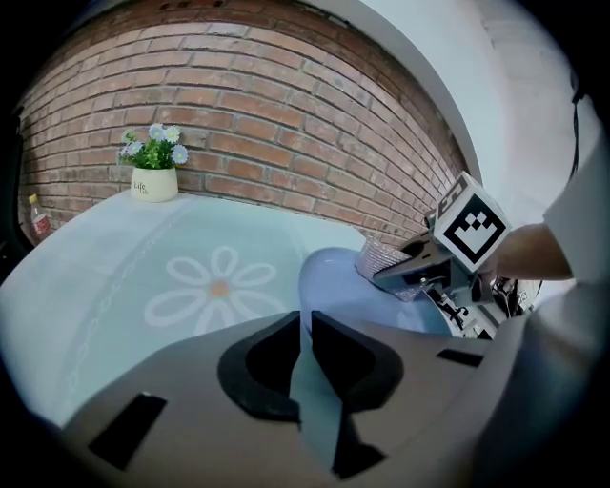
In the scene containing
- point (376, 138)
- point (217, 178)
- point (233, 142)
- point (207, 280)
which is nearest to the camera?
point (207, 280)

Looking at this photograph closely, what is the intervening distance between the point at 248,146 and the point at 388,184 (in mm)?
544

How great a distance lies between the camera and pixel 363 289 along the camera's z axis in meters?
0.205

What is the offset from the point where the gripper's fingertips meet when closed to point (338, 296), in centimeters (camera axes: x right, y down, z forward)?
(3.6, 1.8, 6.7)

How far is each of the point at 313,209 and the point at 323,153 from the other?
0.186 meters

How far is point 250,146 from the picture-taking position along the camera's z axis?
0.336 m

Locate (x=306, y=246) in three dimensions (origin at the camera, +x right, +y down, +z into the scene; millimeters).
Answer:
(3, 9, 297)

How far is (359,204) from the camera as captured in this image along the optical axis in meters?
0.545

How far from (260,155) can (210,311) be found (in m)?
0.393

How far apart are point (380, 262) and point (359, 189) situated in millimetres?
390

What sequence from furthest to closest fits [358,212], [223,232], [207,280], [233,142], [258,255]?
[358,212] → [233,142] → [223,232] → [258,255] → [207,280]

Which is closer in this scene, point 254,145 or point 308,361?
point 308,361

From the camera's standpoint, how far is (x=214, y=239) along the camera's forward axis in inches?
8.44

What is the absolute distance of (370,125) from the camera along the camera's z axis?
0.385 meters

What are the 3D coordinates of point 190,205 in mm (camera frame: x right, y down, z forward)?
(-272, -88, 282)

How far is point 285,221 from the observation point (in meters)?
0.379

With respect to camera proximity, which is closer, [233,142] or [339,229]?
[233,142]

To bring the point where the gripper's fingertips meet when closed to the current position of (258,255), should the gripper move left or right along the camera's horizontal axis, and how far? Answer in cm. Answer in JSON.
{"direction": "left", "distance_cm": 8.1}

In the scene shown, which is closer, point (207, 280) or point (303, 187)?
point (207, 280)

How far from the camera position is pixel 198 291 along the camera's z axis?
130mm

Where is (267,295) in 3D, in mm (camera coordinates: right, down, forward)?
(-44, 63, 161)

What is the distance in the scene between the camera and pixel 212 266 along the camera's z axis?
6.55 inches

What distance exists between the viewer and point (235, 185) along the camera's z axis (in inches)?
14.95

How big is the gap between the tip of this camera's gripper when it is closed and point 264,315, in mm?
62

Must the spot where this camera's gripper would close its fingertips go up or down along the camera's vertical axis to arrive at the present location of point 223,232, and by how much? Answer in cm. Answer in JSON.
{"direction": "up", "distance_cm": 7.2}

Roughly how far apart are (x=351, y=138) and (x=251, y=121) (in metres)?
0.309

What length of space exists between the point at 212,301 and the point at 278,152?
15.75 inches
